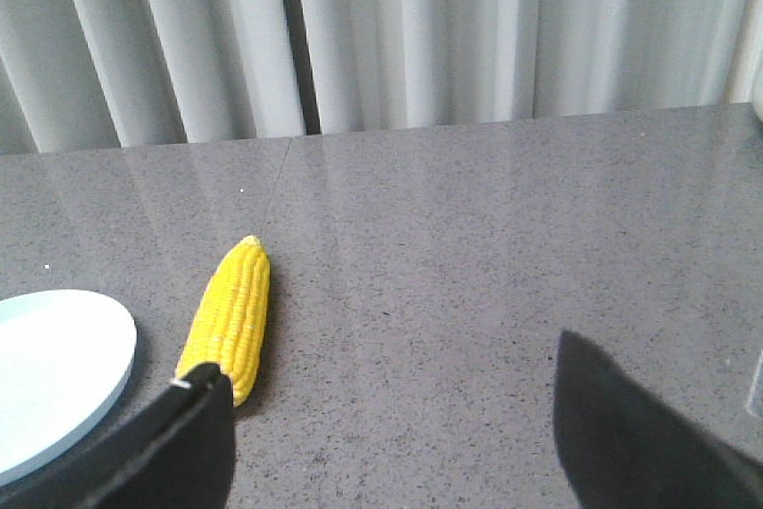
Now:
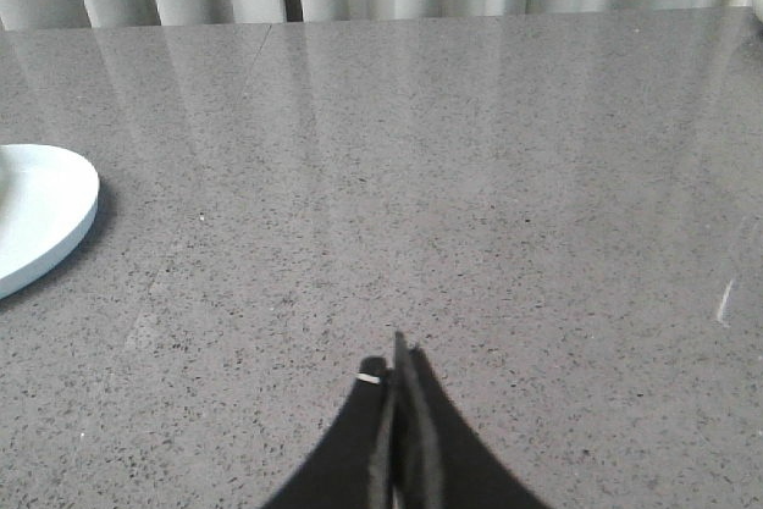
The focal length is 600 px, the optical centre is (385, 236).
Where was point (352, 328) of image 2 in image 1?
[384, 492]
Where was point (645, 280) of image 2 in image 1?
hidden
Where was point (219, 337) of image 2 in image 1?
[255, 504]
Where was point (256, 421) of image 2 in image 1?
out of view
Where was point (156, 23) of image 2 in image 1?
[183, 140]
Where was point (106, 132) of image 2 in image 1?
[140, 266]
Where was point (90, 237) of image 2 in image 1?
[129, 388]
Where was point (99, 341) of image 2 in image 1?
out of view
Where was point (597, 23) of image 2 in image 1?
[603, 127]
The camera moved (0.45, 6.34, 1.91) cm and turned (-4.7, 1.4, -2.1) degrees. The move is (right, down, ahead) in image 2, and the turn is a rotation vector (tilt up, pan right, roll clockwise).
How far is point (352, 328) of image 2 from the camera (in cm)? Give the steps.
Same point in image 1: (384, 492)
Lens distortion: small
With the camera's turn undone = (384, 492) rotated by (4.7, -1.4, 2.1) degrees = (361, 435)
Parallax in y = 435 - 328 = 107 px
Pixels from centre = 435 - 236 = 199 px
Depth = (focal length * move down - pixels from centre * move ahead) / parallax = (600 * 6.34 - 199 * 1.91) / 107 = (3804 - 380.09) / 107 = 3423.91 / 107 = 32.0 cm
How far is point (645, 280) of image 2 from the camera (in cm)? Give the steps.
Same point in image 1: hidden, so can't triangulate
Depth by eye: about 35.2 cm
